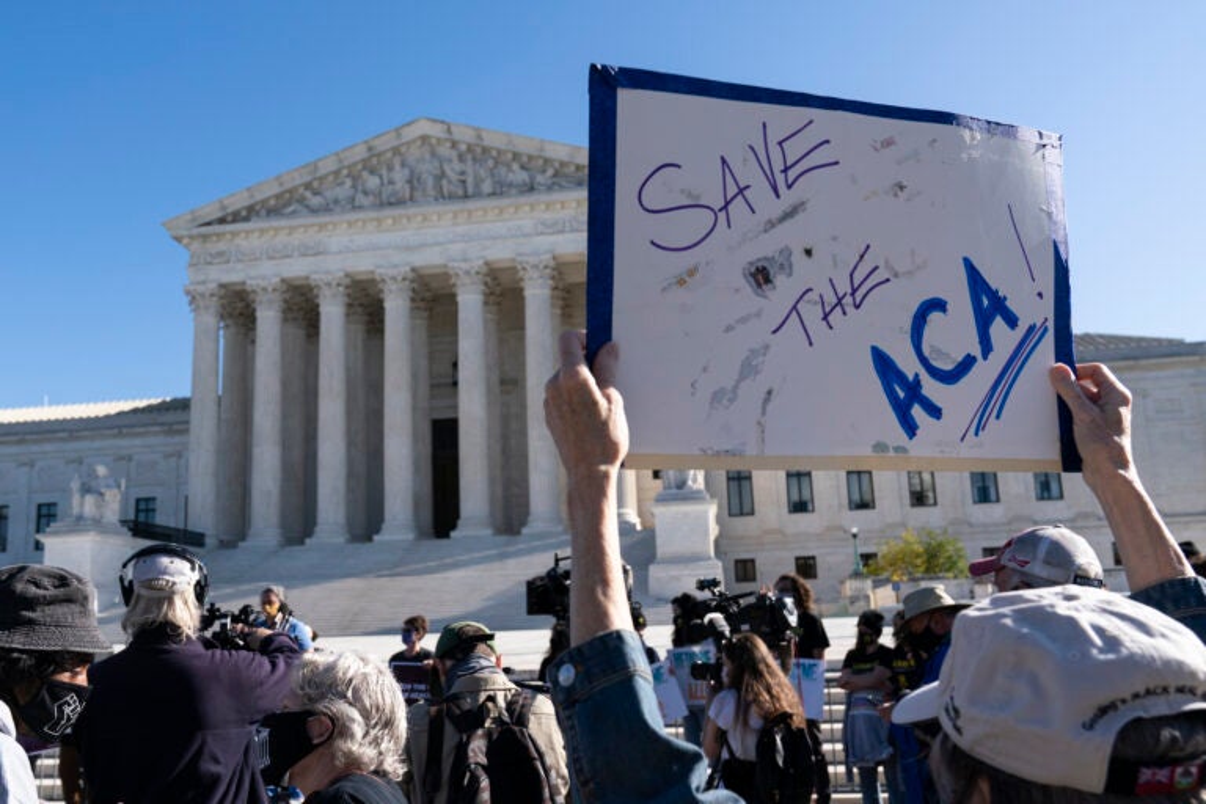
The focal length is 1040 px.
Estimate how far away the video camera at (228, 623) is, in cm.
564.6
